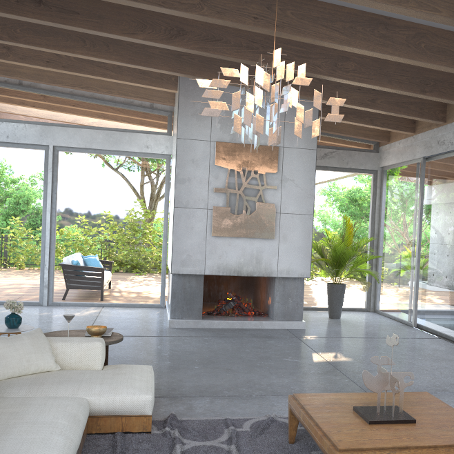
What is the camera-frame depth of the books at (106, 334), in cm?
560.8
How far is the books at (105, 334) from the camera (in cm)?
560.9
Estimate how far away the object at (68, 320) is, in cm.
521.1
